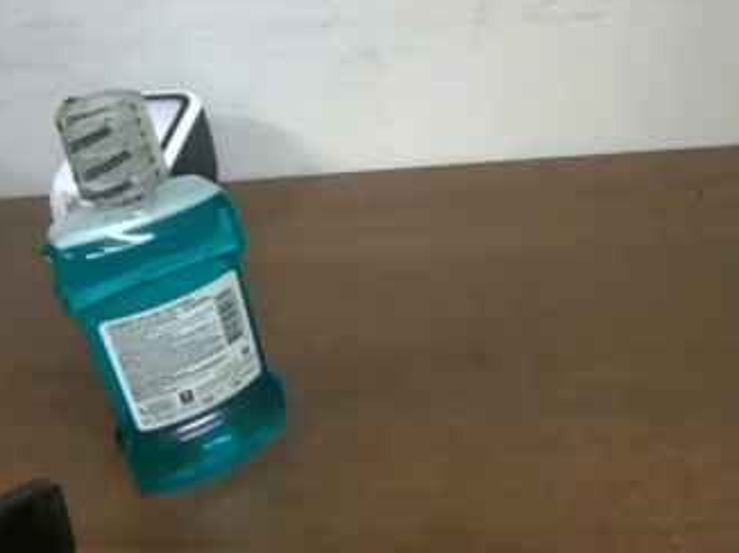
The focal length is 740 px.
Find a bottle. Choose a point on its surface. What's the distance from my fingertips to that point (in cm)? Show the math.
Where the fingertips would meet: at (422, 521), depth ≈ 9.5 cm
Bottle: at (146, 250), depth ≈ 27.9 cm
Ahead = object depth − fingertip depth = 27.9 − 9.5 = 18.4 cm
Right of the fingertips ≈ -10.5 cm
Down from the fingertips ≈ -3.5 cm
Straight-line distance = √(ahead² + right² + down²) = √(18.4² + (-10.5)² + (-3.5)²) = 21.5 cm
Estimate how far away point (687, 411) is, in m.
0.35
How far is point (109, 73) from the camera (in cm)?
60.9
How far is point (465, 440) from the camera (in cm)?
34.5
